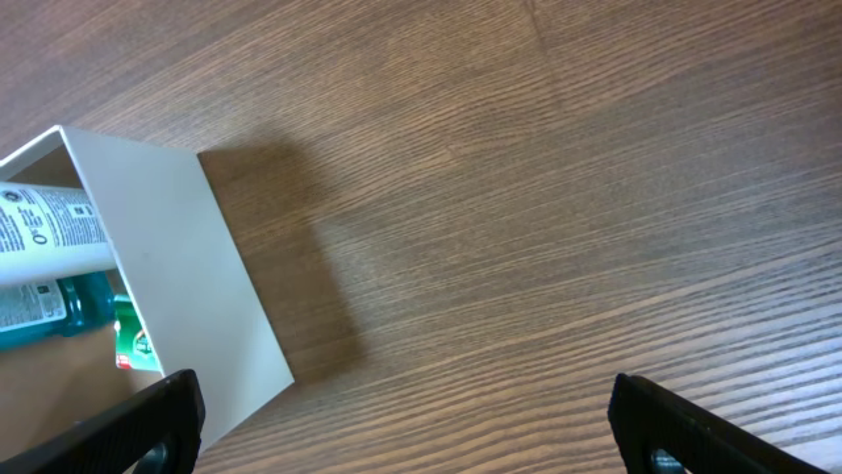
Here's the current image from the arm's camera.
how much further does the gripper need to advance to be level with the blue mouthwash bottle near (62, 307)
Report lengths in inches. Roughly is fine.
7
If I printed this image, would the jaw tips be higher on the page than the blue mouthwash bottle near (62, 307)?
no
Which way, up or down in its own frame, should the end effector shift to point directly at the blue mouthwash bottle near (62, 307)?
down
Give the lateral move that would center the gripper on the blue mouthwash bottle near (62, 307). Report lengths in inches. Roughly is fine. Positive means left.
10
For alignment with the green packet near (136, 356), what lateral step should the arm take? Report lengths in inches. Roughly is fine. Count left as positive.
8
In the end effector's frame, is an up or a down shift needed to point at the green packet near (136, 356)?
down
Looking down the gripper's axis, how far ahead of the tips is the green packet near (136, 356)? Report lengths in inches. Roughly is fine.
7
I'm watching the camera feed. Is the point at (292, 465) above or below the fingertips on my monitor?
below
